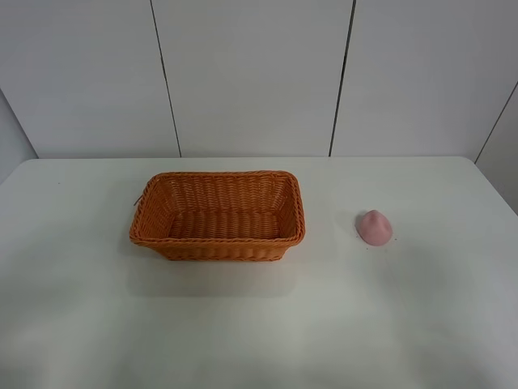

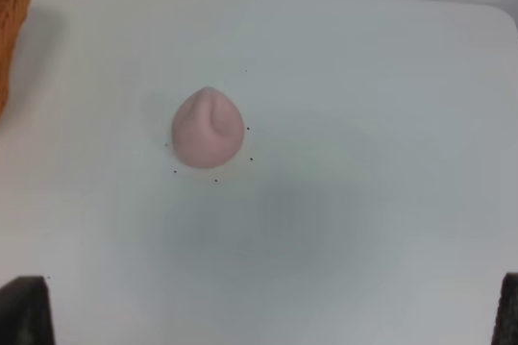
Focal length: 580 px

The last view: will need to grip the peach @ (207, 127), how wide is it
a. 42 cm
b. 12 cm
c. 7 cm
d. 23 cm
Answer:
c
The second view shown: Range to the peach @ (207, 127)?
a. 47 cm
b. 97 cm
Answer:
a
